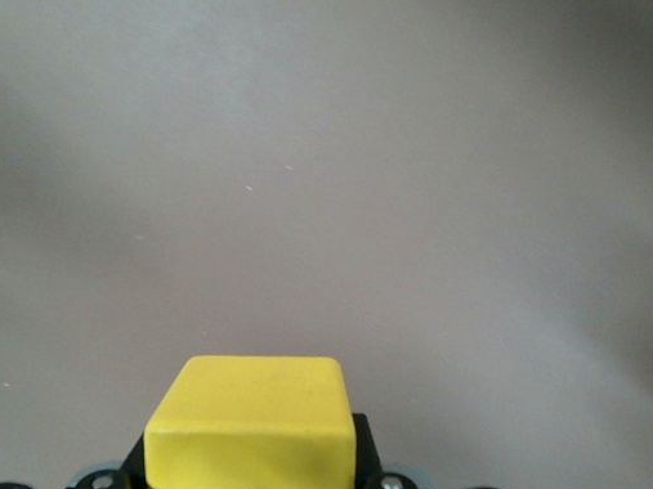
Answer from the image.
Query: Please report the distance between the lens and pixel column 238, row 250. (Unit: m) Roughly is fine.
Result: Approximately 0.39 m.
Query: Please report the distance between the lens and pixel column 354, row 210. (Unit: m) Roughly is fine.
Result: Approximately 0.39 m.
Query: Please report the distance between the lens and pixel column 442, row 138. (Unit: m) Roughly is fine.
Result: Approximately 0.38 m.
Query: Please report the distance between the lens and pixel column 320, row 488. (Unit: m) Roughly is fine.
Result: Approximately 0.11 m.
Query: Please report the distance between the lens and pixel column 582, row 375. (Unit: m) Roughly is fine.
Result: Approximately 0.40 m.
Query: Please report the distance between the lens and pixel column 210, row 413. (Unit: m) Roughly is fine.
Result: Approximately 0.11 m.
